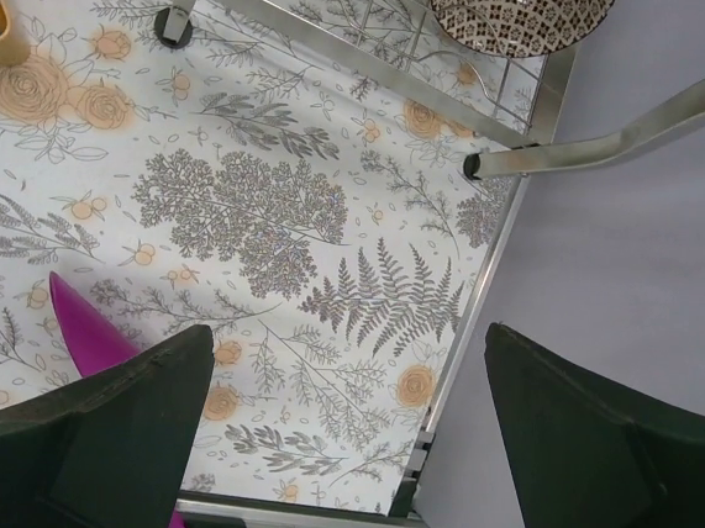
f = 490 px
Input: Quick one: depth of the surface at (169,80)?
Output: 322 millimetres
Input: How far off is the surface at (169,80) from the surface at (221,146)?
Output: 52 millimetres
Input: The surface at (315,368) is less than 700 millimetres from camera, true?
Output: Yes
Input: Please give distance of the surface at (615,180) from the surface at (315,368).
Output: 297 millimetres
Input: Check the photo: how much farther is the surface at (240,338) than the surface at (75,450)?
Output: 290 millimetres
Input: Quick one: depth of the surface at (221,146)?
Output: 341 millimetres
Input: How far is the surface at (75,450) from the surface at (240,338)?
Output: 294 millimetres
